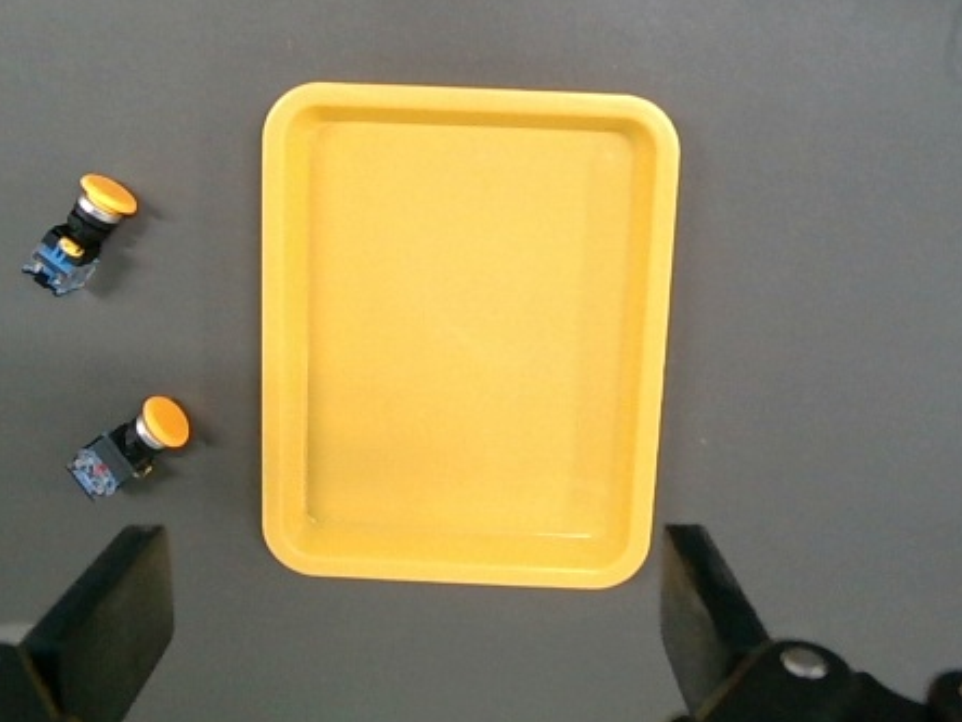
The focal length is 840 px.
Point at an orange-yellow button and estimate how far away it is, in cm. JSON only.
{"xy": [105, 191], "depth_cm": 54.7}
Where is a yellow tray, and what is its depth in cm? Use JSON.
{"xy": [464, 261], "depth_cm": 56.5}
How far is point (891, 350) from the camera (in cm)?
56.9
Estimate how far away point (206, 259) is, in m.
0.57
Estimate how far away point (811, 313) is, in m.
0.57
